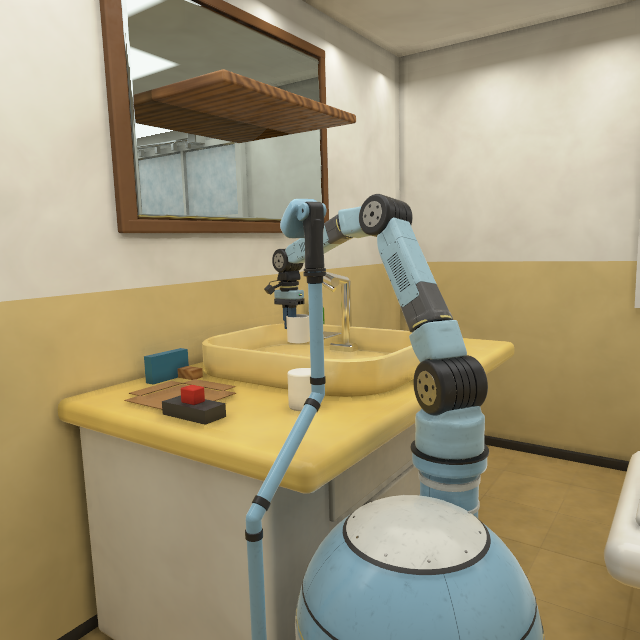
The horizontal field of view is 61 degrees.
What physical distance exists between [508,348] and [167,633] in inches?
69.49

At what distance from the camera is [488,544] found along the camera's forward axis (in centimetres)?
111.4

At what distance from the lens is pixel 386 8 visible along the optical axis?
2810mm

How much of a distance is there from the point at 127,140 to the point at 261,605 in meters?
1.55

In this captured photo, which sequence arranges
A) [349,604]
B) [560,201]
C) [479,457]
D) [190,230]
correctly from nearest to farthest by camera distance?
[349,604], [479,457], [190,230], [560,201]

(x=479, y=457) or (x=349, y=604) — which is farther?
(x=479, y=457)

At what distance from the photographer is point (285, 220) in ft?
3.99

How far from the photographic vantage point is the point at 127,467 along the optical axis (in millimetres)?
1666

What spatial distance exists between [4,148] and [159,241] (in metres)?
0.61

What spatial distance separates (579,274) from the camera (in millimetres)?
3119

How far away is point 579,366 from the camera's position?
318.5 centimetres

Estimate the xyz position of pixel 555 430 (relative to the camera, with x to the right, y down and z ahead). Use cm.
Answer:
(145.2, 68.1, 331.1)

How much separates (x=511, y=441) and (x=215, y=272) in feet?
7.40

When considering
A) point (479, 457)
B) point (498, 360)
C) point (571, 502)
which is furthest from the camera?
point (571, 502)

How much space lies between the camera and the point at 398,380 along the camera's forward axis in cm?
179.7

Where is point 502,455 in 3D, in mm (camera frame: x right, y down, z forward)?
(1141, 847, 3357)

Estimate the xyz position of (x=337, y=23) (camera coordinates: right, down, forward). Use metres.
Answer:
(0.096, -1.632, 2.956)

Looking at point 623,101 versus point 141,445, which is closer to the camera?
point 141,445

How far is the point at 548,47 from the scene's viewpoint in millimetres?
3054

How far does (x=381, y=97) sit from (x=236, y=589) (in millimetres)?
2963

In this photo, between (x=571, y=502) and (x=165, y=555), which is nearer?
(x=165, y=555)

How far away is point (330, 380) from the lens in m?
1.71

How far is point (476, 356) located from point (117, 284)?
144.0 cm
